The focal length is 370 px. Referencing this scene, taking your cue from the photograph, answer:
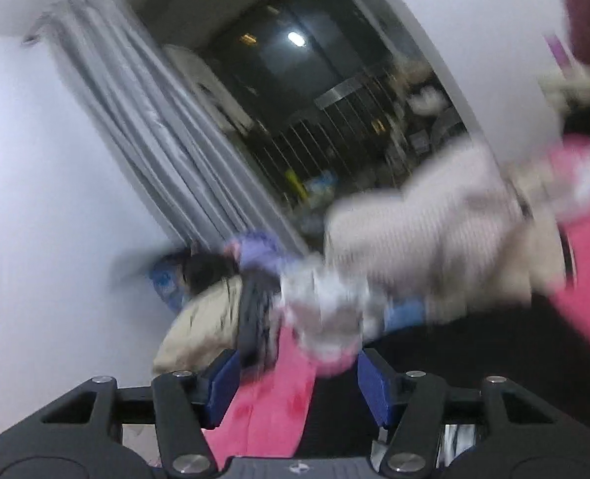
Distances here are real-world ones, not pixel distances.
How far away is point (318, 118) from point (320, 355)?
9.367 feet

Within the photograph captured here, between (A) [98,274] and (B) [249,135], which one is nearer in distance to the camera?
(A) [98,274]

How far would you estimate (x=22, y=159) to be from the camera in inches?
55.95

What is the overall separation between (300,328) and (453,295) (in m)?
0.295

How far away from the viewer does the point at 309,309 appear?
2.126ft

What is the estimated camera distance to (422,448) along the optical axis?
0.056 metres

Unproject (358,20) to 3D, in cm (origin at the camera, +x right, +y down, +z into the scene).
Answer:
(55.7, -201.0, 291.3)

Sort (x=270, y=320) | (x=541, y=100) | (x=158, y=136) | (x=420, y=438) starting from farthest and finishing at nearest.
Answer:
1. (x=158, y=136)
2. (x=541, y=100)
3. (x=270, y=320)
4. (x=420, y=438)

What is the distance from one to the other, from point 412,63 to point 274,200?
114.0cm

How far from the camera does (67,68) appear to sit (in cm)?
166.0

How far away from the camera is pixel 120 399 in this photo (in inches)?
3.04

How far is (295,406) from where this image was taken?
1.834 feet

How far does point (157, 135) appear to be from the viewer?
5.729ft

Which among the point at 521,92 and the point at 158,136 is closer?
the point at 521,92

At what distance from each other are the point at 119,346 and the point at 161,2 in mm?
2587

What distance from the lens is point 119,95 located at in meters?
1.676

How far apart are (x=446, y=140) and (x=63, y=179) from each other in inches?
83.28

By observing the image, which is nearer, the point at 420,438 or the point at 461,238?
the point at 420,438

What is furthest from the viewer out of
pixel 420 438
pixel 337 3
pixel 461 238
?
pixel 337 3

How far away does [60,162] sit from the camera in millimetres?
1639

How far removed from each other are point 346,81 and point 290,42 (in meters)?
0.647

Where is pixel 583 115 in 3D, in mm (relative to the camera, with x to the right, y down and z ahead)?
(711, -329, 673)

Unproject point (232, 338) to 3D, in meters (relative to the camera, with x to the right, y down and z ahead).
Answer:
(-0.127, 0.199, 0.726)
